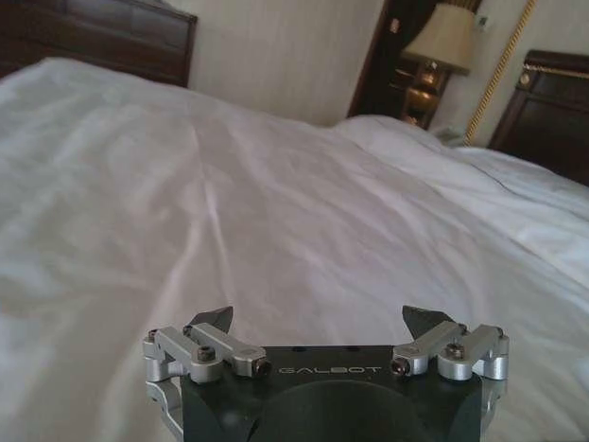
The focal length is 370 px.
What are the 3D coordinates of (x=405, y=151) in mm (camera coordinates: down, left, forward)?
(-222, -358, 1205)

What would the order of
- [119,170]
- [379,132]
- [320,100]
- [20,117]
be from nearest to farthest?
[119,170], [20,117], [379,132], [320,100]

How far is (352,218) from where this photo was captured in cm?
63.8

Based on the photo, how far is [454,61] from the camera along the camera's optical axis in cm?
217.7

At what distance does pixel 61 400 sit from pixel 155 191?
32.5 cm

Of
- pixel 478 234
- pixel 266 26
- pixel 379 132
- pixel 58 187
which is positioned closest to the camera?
pixel 58 187

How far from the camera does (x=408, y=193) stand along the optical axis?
0.831m

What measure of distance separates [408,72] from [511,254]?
10.346ft

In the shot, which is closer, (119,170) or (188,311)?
(188,311)

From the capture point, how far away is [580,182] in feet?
5.547

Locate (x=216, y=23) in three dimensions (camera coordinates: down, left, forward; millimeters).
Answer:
(-1562, 619, 2975)

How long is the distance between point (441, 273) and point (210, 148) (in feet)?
1.592

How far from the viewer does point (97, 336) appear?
0.912ft

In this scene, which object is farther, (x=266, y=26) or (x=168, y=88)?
(x=266, y=26)

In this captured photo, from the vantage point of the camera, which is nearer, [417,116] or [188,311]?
[188,311]

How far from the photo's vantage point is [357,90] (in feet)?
11.621

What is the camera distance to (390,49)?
3358 mm

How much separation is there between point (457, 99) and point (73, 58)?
2464mm

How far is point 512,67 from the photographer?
208.0 centimetres

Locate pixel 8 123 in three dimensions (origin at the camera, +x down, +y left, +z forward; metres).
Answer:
(-0.159, 0.467, 0.615)

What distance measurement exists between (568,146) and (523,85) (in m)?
0.415

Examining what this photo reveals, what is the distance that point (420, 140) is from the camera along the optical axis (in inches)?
49.30

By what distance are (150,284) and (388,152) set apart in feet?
3.457
